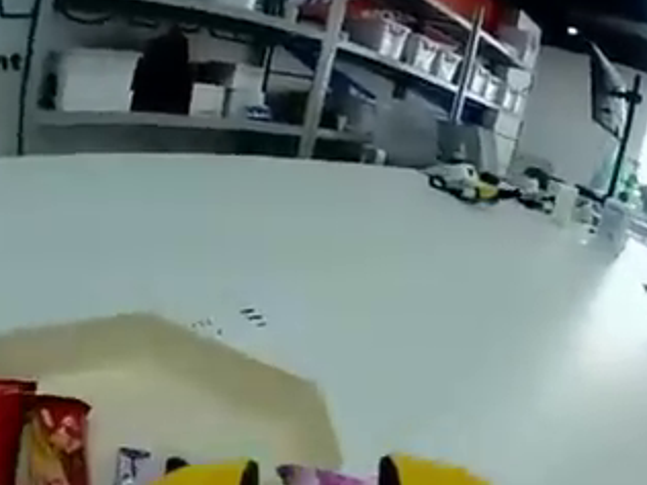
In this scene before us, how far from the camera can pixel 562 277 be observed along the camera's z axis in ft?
2.007

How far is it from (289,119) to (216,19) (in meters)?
0.874

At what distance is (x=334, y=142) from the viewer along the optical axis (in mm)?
2863

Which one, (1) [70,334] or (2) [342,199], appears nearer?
(1) [70,334]

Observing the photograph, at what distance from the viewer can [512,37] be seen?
4002 millimetres

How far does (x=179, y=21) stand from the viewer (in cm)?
214.0

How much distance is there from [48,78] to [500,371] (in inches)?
85.11

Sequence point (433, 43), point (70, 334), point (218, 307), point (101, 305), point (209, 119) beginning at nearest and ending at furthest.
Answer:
point (70, 334) → point (101, 305) → point (218, 307) → point (209, 119) → point (433, 43)

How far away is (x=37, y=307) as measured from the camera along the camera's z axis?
25.6 cm

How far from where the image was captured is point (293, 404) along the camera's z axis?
7.80 inches

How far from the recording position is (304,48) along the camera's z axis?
8.907ft

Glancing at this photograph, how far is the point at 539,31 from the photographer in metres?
4.475

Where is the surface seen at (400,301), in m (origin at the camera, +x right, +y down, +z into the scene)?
(0.073, 0.056, 0.402)

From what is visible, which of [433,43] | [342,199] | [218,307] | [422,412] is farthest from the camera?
[433,43]

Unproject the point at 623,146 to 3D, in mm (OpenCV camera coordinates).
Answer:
(1378, -463, 1608)

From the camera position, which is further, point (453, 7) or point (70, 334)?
point (453, 7)

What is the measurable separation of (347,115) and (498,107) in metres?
1.892

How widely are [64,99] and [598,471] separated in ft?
6.417

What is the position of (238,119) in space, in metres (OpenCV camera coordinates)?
(-0.408, -0.598, 2.012)

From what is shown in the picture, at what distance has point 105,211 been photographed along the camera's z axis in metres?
0.455

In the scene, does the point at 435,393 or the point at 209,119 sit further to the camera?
the point at 209,119

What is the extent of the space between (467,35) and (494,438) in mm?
3733

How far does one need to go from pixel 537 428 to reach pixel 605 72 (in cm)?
188.3
